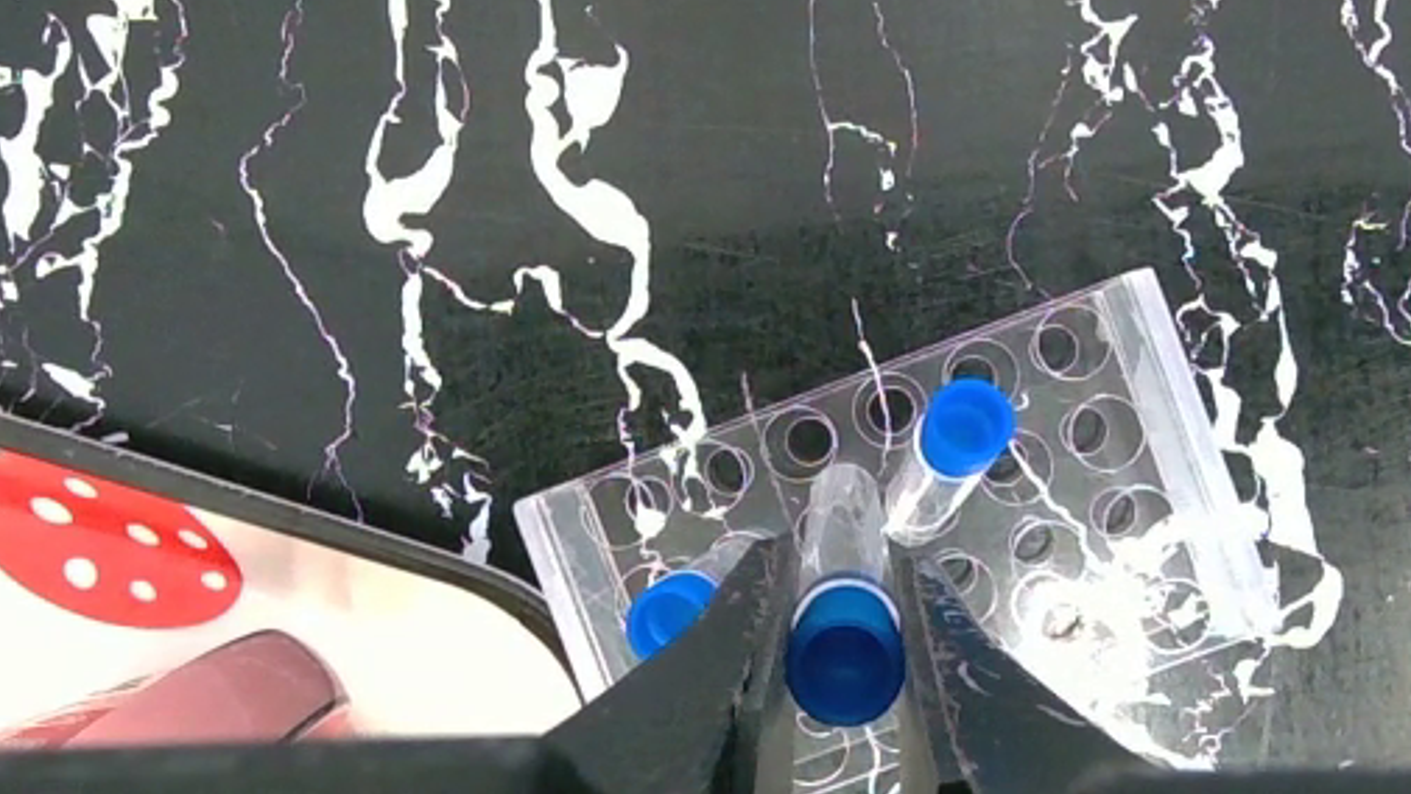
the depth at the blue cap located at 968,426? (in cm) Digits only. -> 16.2
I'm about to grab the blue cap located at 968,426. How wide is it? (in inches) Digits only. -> 0.6
